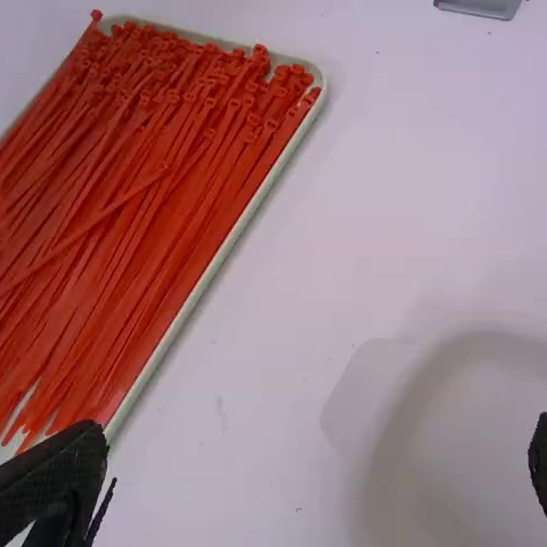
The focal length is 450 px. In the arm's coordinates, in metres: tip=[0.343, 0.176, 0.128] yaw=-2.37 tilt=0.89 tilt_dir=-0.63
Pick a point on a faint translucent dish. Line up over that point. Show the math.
Faint translucent dish: pixel (487, 433)
Spot straight below the gripper: (378, 461)
Offset right in the picture ≈ 0.055 m
Offset up in the picture ≈ 0.013 m
Picture right, in the arm's axes = (cos(yaw), sin(yaw)) = (cos(-2.37), sin(-2.37)) = (-0.717, -0.697)
Picture up, in the arm's axes = (-sin(yaw), cos(yaw)) = (0.697, -0.717)
Move = offset right × picture right + offset up × picture up = 0.055 × (-0.717, -0.697) + 0.013 × (0.697, -0.717) = (-0.030, -0.048) m
Goal = tip + move = (0.343, 0.176) + (-0.030, -0.048) = (0.313, 0.128) m
Length of the move = √((-0.030)² + (-0.048)²) = 0.057 m
Lined up to begin with (within 0.02 m)? 0.057 ≥ 0.02, so no
